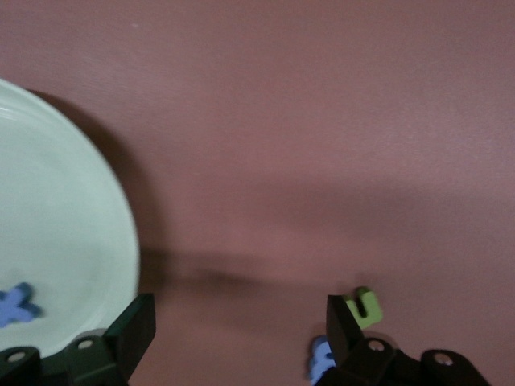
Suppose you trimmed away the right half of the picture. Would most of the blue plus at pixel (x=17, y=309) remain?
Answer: yes
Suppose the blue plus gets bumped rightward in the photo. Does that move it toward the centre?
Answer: yes
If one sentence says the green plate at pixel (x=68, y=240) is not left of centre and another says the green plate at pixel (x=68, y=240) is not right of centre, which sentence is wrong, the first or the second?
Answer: the first
